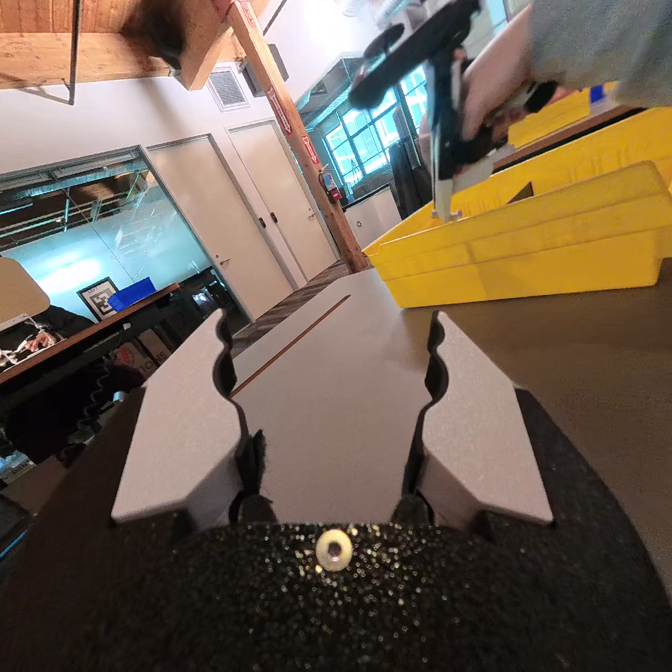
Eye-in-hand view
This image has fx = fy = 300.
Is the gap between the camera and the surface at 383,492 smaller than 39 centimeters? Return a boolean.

True

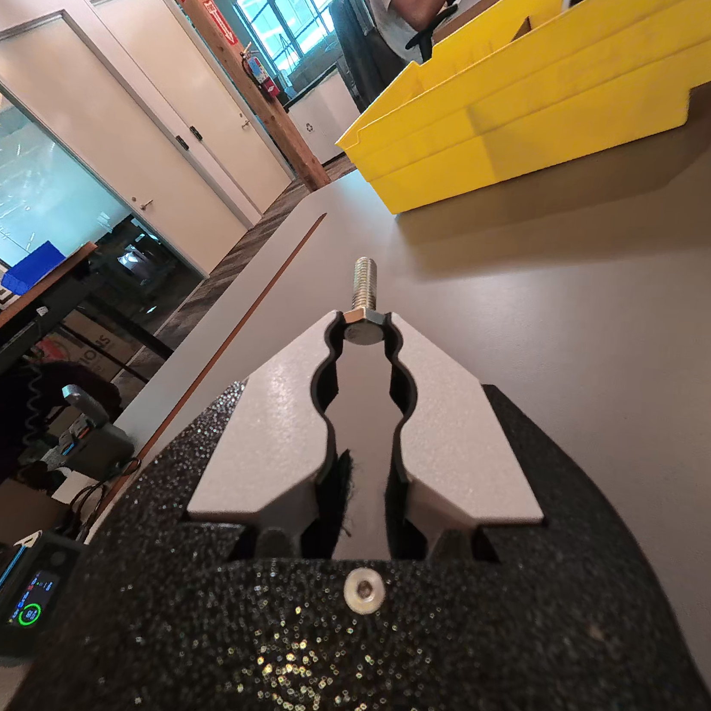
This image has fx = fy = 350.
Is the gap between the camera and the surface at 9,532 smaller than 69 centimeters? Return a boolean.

True

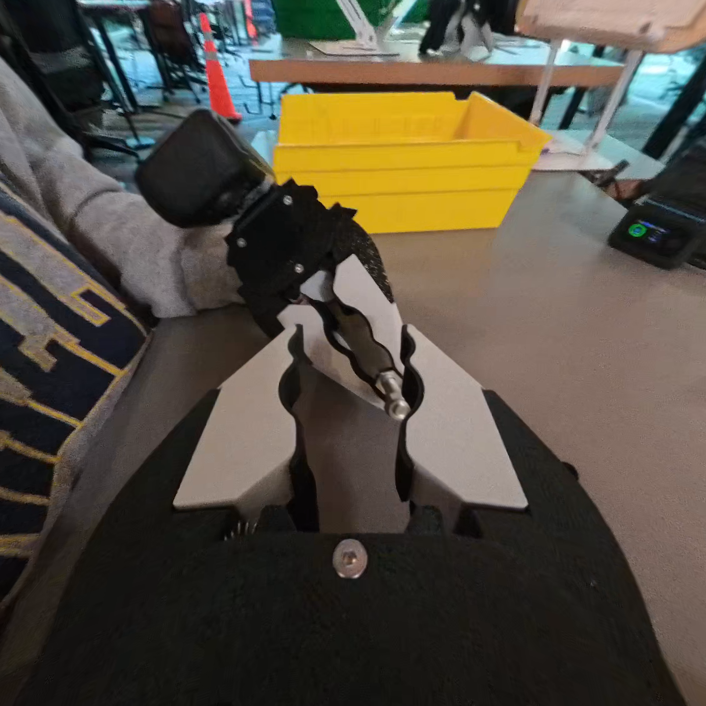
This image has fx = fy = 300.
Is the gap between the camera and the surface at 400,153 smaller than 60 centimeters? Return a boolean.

True

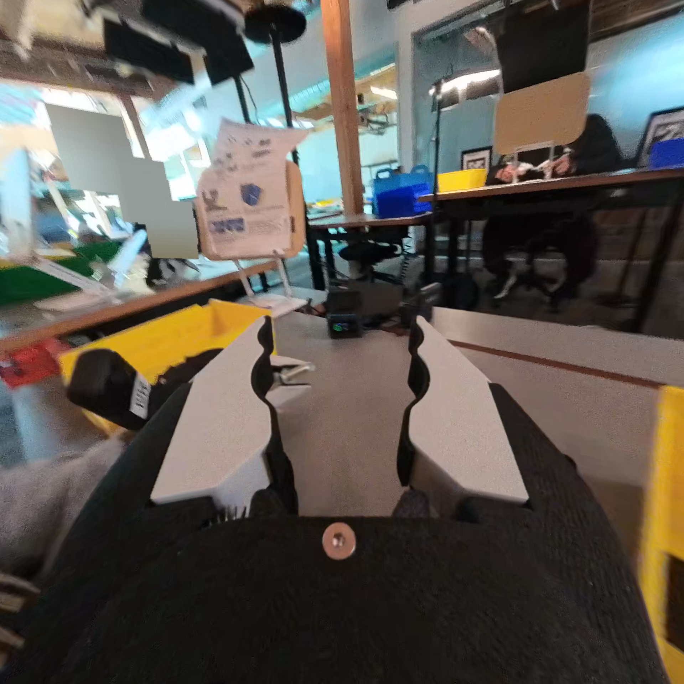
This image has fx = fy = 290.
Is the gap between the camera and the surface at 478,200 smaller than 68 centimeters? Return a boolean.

False

